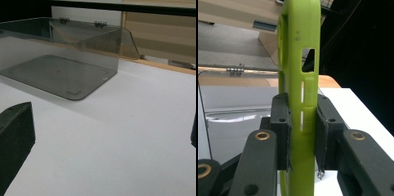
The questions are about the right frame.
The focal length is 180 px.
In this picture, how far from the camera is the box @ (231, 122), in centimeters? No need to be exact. 34 centimeters
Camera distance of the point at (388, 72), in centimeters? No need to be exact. 132 centimeters
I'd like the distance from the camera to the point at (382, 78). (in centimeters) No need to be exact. 136 centimeters
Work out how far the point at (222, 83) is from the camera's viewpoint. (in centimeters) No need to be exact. 30 centimeters
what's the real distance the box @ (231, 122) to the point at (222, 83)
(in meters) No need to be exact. 0.08 meters
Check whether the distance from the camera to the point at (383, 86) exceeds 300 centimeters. No
